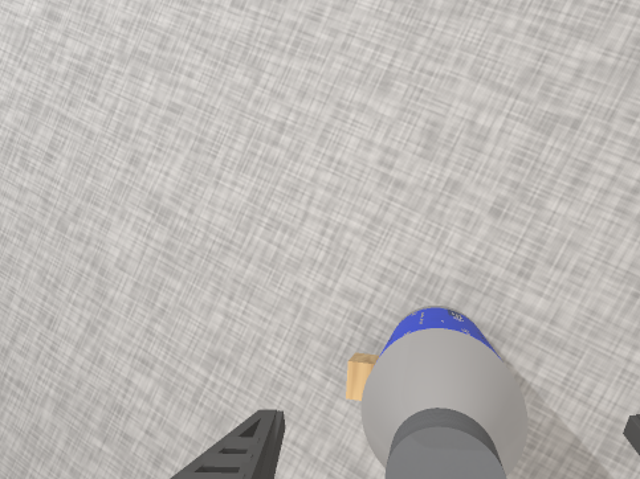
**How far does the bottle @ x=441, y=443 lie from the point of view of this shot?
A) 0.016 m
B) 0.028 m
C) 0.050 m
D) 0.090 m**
D

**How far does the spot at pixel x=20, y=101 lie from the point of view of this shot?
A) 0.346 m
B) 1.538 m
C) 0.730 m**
A

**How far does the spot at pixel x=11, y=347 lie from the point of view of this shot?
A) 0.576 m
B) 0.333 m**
B

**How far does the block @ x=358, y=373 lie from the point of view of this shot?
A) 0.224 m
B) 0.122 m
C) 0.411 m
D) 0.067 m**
A

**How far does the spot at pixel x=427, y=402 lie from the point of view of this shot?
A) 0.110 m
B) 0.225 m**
A

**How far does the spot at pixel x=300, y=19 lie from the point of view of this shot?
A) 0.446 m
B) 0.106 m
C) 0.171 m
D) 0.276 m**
D

